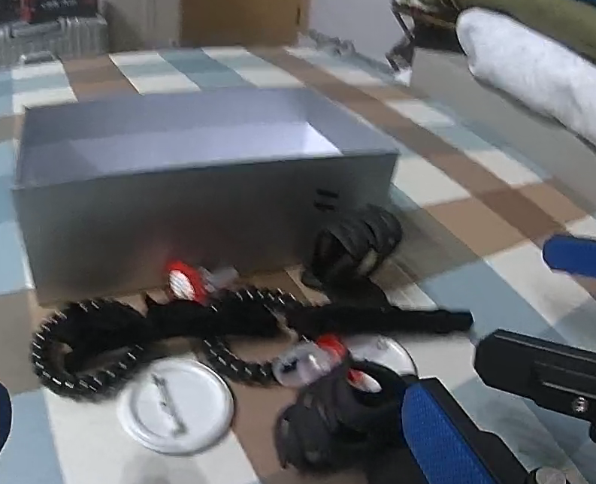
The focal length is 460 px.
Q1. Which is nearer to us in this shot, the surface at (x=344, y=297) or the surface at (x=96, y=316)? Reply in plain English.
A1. Of the surface at (x=96, y=316) and the surface at (x=344, y=297), the one nearer the lens is the surface at (x=96, y=316).

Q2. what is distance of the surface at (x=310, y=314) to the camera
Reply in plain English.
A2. The distance from the camera to the surface at (x=310, y=314) is 185 mm.

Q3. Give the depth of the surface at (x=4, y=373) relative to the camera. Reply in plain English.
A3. Measured from the camera, the surface at (x=4, y=373) is 154 mm away.

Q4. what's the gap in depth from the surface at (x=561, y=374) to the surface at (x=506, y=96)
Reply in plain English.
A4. The camera's distance to the surface at (x=506, y=96) is greater than its distance to the surface at (x=561, y=374) by 356 mm.

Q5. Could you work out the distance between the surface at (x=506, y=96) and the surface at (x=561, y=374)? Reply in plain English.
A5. The straight-line distance between the surface at (x=506, y=96) and the surface at (x=561, y=374) is 439 mm.

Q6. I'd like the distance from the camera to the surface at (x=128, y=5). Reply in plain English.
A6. From the viewpoint of this photo, the surface at (x=128, y=5) is 1433 mm away.

